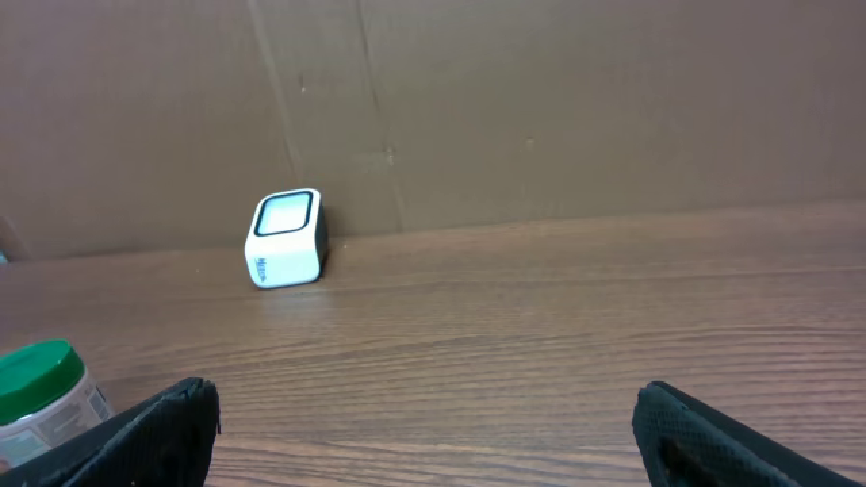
(1) Depth estimate for the green-lidded jar near (56,406), please.
A. 0.319 m B. 0.683 m C. 3.129 m D. 1.462 m
Solution: A
(2) Which way must you shift to be aligned with the green-lidded jar near (56,406): left or right?
A. left B. right
Solution: A
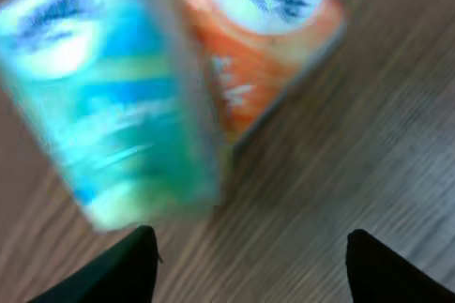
(3) Depth estimate for the mint wipes packet near (84,45), please.
A. 0.010 m B. 0.039 m C. 0.079 m D. 0.019 m
Solution: C
(4) Which way must you shift to be aligned with the mint wipes packet near (84,45): left or right?
A. left B. right
Solution: A
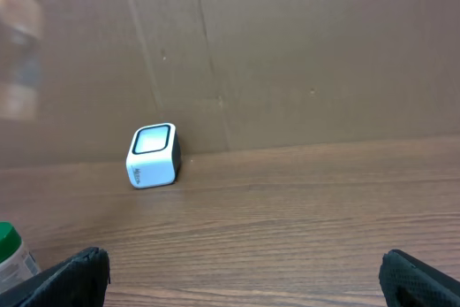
(5) Depth estimate for the green-lidded jar near (3,265), please.
A. 0.538 m B. 0.189 m C. 0.112 m D. 0.319 m
Solution: D
(6) Which way must you shift to be aligned with the green-lidded jar near (3,265): left or right?
A. left B. right
Solution: A
